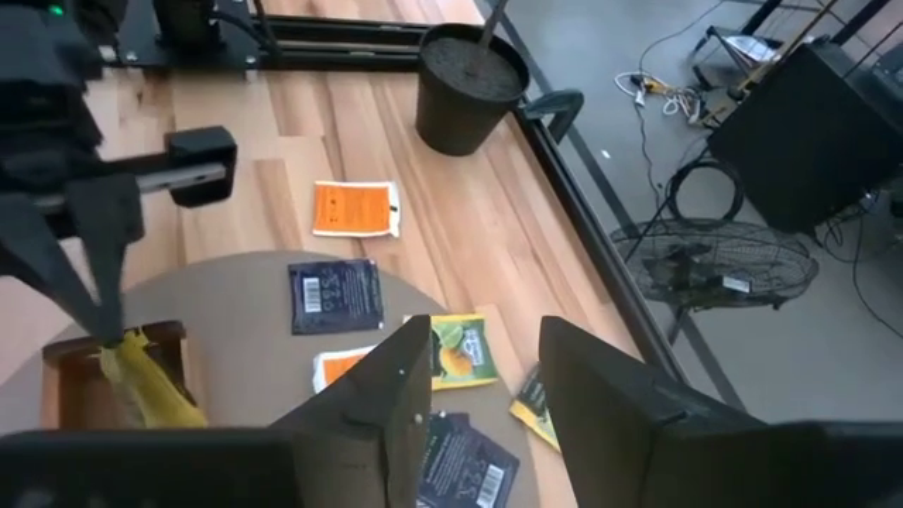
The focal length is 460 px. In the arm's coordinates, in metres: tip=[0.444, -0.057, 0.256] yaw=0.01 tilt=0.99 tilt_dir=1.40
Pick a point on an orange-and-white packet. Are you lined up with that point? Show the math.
Orange-and-white packet: pixel (359, 206)
Spot straight below the gripper: (363, 488)
Offset right in the image ≈ -0.033 m
Offset up in the image ≈ 0.243 m
Image right, in the arm's axes = (cos(yaw), sin(yaw)) = (cos(0.01), sin(0.01)) = (1.000, 0.010)
Image up, in the arm's axes = (-sin(yaw), cos(yaw)) = (-0.010, 1.000)
Move = offset right × image right + offset up × image up = -0.033 × (1.000, 0.010) + 0.243 × (-0.010, 1.000) = (-0.035, 0.243) m
Target = tip + move = (0.444, -0.057) + (-0.035, 0.243) = (0.409, 0.186) m
Length of the move = √((-0.035)² + 0.243²) = 0.246 m
Lined up (within 0.02 m)? 0.246 ≥ 0.02, so no
